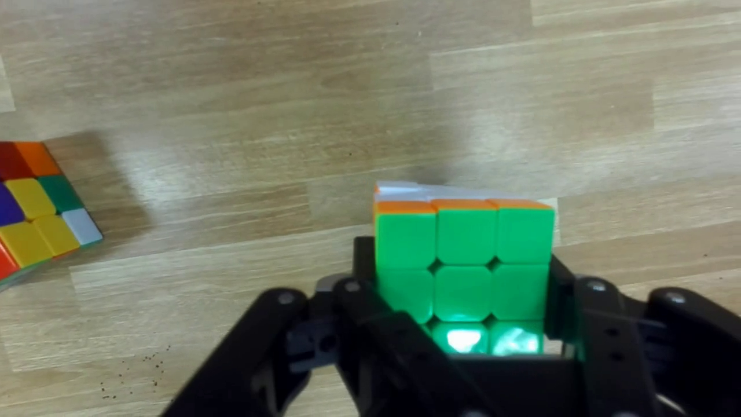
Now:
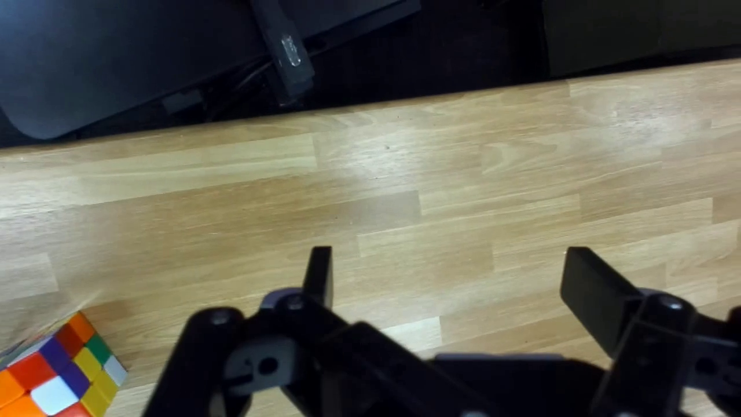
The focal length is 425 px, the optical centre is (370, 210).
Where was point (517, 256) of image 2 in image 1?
[695, 106]
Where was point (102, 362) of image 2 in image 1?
[59, 208]
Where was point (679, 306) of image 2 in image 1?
on the gripper
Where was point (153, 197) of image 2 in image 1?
out of view
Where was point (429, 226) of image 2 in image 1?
[545, 45]
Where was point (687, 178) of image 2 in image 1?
out of view
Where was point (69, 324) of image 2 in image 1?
[16, 146]
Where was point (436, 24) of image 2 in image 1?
out of view
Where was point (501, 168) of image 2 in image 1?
out of view
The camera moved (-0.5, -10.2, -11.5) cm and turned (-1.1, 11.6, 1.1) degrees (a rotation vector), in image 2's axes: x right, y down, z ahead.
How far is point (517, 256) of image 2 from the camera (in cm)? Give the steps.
Match in image 1: (695, 106)
Lens distortion: small
With the camera's turn undone = (695, 106) rotated by (1.1, -11.6, -1.1) degrees = (575, 105)
Parallax in y = 105 − 256 = -151 px
Pixels from centre = 105 − 210 = -105 px
Depth = (focal length × move down − pixels from centre × move ahead) / parallax = (425 × (-10.2) − (-105) × (-11.5)) / (-151) = (-4335 − 1207.5) / (-151) = -5542.5 / (-151) = 36.7 cm
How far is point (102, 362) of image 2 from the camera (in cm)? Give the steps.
Match in image 1: (59, 208)
Lens distortion: small
With the camera's turn undone = (59, 208) rotated by (1.1, -11.6, -1.1) degrees = (-99, 207)
Parallax in x = -99 − 102 = -201 px
Pixels from centre = -99 − 370 = -469 px
Depth = (focal length × move right − pixels from centre × move ahead) / parallax = (425 × (-0.5) − (-469) × (-11.5)) / (-201) = (-212.5 − 5393.5) / (-201) = -5606 / (-201) = 27.9 cm
